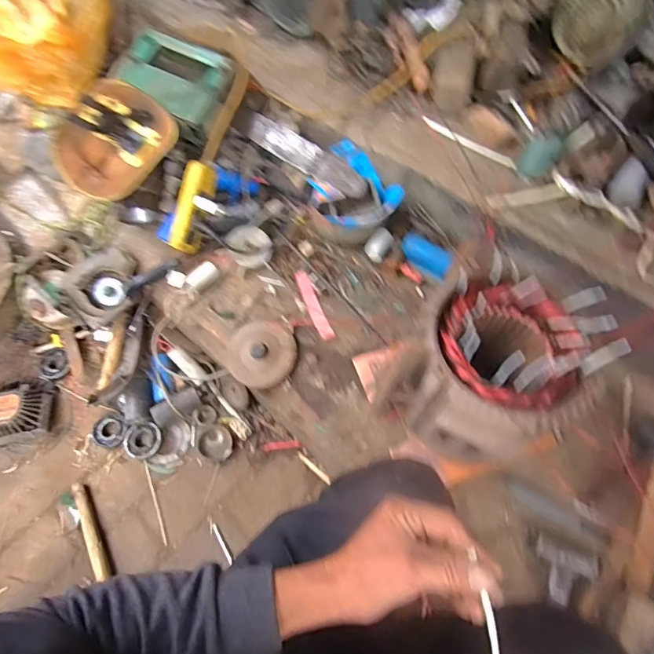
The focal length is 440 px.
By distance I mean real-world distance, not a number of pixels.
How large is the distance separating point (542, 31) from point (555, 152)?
40.4 centimetres

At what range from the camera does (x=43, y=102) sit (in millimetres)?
1044

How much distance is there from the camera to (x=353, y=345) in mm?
940

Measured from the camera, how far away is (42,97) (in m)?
1.06

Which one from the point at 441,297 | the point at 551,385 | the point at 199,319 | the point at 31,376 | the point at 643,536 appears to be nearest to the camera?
the point at 551,385

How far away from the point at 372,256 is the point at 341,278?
0.294 ft

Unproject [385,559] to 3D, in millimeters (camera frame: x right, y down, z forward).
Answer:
(45, 182, 351)

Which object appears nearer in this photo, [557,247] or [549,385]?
[549,385]

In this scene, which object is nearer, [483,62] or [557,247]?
[557,247]

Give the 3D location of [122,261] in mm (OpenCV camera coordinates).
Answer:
(-478, -153, 1023)

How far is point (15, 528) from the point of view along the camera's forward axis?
93.3cm

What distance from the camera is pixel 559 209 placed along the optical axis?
3.016 ft

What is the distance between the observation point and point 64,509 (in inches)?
37.14

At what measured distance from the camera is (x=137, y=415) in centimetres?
100.5

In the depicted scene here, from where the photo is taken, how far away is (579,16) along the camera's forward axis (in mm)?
1001

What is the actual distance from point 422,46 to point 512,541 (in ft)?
3.41

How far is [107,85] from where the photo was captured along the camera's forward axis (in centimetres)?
95.9

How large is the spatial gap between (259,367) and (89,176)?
561mm

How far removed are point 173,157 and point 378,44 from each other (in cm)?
55.2

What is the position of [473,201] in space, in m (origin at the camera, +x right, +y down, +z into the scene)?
(0.308, -0.264, 0.937)

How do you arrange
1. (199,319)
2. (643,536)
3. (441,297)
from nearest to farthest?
(441,297)
(643,536)
(199,319)

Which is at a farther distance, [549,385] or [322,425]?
[322,425]

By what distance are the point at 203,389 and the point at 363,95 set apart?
31.10 inches
